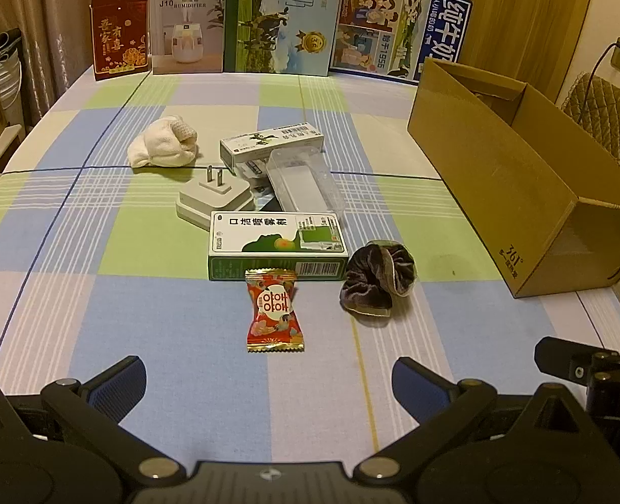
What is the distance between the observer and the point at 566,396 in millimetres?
74

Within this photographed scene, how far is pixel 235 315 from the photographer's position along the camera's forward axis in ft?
0.949

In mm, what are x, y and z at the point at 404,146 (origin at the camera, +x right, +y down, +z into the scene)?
(142, -156, 534)

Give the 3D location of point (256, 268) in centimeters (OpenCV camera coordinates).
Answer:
(-4.3, 1.3, 30.5)

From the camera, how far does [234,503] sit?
1.95 inches

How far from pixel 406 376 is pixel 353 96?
611mm

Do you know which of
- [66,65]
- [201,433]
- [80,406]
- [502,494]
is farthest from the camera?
[66,65]

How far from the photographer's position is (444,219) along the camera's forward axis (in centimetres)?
42.6

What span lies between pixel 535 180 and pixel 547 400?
0.980 feet

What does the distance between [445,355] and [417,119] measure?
1.240ft

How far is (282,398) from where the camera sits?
24.7cm

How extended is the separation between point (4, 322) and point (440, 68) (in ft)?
1.880

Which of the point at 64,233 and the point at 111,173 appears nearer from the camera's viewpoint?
the point at 64,233

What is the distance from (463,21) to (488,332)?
0.657m

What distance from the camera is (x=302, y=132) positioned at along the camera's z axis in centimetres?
46.0

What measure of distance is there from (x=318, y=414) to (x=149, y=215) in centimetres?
25.2

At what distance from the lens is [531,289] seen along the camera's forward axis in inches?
13.55

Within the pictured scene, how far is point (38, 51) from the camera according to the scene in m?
1.117

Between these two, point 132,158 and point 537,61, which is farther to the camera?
point 537,61

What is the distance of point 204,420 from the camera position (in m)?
0.225

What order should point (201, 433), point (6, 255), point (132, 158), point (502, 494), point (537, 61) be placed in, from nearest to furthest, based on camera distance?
point (502, 494), point (201, 433), point (6, 255), point (132, 158), point (537, 61)

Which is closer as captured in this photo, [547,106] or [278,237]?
[278,237]

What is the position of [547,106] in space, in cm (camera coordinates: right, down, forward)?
(38.9, -23.5, 49.2)
